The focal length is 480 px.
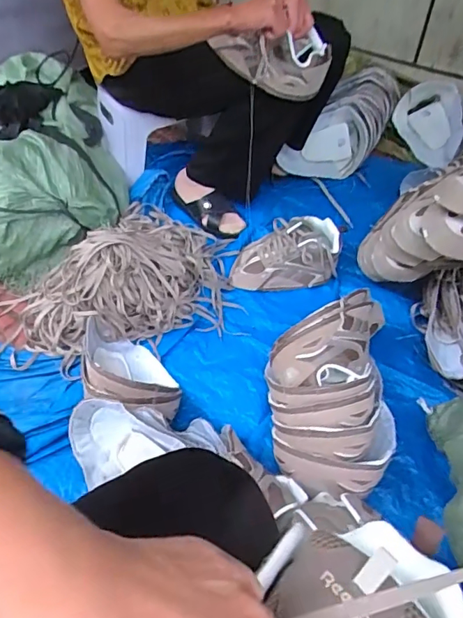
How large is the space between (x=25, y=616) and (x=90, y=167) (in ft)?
3.349

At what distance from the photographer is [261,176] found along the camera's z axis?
119.2 cm

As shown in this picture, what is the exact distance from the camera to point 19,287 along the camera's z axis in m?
1.019

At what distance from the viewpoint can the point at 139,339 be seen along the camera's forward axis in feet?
3.085

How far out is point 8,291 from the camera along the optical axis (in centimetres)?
101.2

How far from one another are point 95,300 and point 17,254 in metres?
0.261

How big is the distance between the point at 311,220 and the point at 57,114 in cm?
65.4

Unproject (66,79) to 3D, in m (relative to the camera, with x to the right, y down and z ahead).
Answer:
(-0.405, -0.562, 1.140)

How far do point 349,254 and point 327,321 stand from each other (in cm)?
38.5

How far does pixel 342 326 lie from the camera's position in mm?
742

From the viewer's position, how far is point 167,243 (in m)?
0.977

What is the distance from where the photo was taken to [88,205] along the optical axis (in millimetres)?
1009

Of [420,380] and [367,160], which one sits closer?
[420,380]

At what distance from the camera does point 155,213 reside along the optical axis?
114.9 cm

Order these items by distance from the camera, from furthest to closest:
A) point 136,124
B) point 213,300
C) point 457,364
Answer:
1. point 136,124
2. point 213,300
3. point 457,364

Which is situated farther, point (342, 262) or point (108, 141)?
point (108, 141)

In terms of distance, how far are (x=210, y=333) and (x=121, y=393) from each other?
0.873ft

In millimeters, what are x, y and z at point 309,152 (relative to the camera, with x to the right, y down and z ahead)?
(206, -413, 1257)

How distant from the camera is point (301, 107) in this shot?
3.270 ft

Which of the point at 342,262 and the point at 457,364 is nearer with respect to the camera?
the point at 457,364

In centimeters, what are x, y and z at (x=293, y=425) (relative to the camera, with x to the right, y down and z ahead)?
(9.4, 17.6, 73.5)

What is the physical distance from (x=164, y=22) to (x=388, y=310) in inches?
26.67

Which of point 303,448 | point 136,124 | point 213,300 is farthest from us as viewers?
point 136,124
